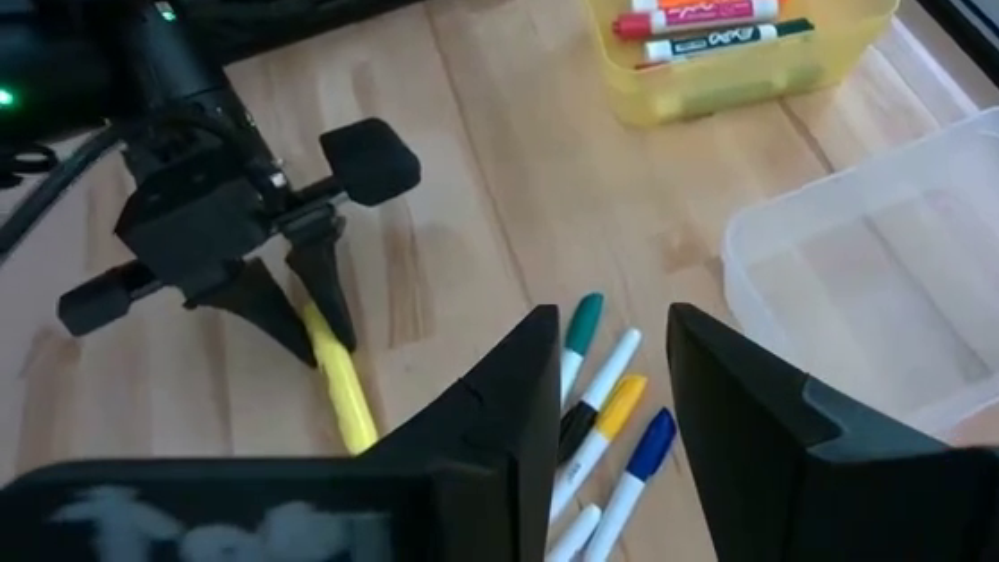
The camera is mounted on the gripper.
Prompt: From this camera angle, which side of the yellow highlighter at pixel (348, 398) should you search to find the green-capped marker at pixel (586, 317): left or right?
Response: right

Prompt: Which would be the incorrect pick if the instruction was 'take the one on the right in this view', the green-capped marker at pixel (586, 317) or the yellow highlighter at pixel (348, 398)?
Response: the yellow highlighter

